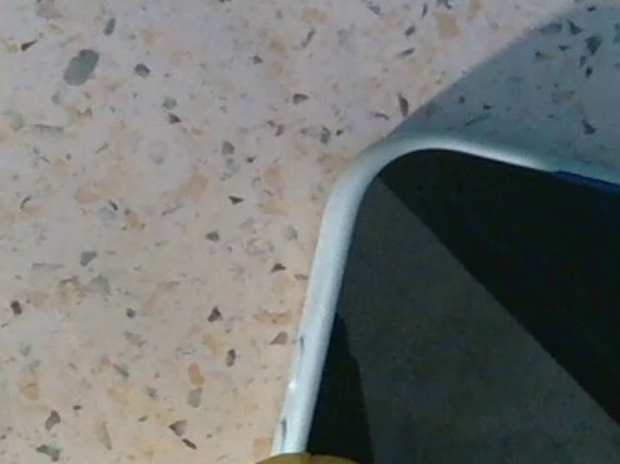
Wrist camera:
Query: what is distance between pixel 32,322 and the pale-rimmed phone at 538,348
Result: 7.1 cm
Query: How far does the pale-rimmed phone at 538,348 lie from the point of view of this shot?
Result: 10.1 cm
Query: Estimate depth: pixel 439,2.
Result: 10.8 cm
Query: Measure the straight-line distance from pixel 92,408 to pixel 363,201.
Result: 4.8 cm
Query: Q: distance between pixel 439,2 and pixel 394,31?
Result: 0.9 cm
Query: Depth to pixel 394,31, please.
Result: 10.7 cm
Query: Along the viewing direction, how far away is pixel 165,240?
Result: 10.1 cm
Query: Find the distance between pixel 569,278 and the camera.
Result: 10.1 cm
